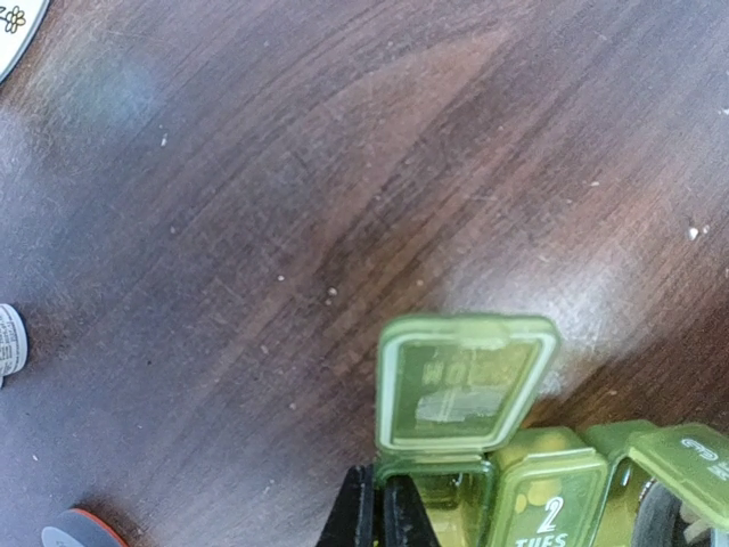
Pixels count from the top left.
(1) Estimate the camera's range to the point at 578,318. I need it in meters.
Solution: 0.096
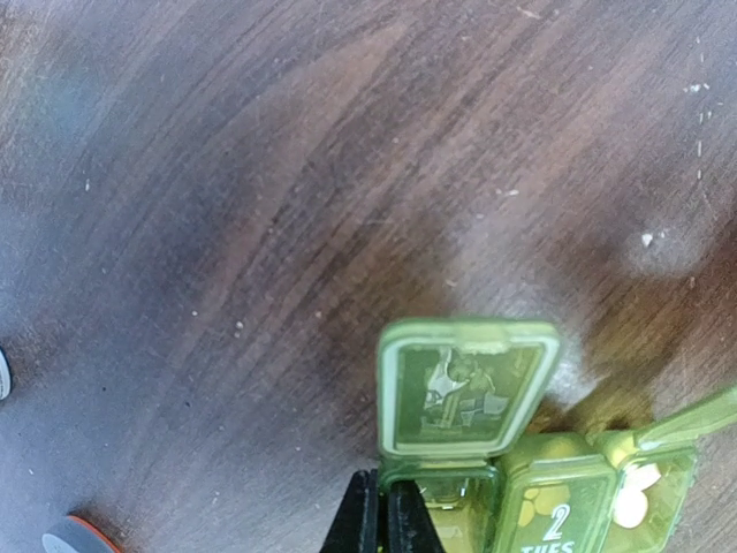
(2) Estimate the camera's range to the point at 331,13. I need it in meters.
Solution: 0.083
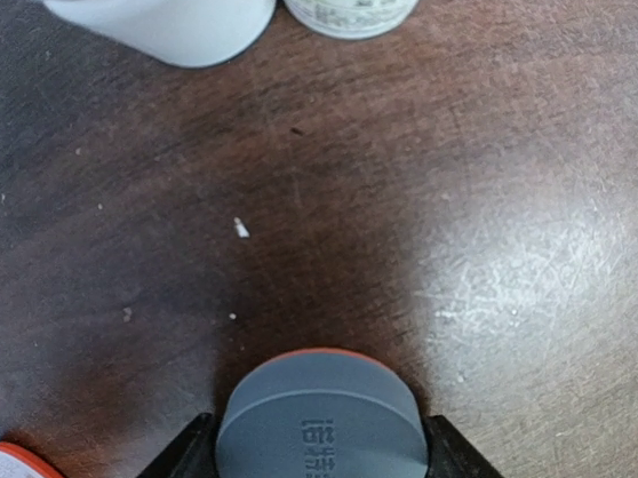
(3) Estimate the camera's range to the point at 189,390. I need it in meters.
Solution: 0.095
